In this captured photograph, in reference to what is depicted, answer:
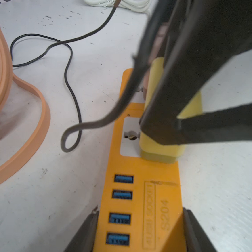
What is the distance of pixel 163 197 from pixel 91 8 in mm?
442

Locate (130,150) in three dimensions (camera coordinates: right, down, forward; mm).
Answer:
(3, 17, 108)

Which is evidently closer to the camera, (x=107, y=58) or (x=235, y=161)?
(x=235, y=161)

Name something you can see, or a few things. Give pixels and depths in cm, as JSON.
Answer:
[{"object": "single power strip", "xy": [140, 170], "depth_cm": 10.0}]

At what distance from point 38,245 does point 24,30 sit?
1.211 ft

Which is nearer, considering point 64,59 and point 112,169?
point 112,169

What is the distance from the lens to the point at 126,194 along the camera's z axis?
0.092 m

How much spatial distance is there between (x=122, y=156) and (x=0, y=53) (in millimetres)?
132

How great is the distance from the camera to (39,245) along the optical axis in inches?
4.14

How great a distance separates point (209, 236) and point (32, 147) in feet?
0.538

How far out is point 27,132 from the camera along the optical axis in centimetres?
16.1

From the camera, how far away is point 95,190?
12.8 centimetres

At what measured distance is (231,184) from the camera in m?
0.135

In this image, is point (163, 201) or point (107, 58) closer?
point (163, 201)

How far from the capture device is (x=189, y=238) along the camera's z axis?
74 mm

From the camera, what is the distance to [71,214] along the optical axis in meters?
0.118

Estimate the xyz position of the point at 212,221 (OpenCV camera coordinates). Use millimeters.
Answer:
(65, 68, 117)

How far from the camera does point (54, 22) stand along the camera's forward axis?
331 mm
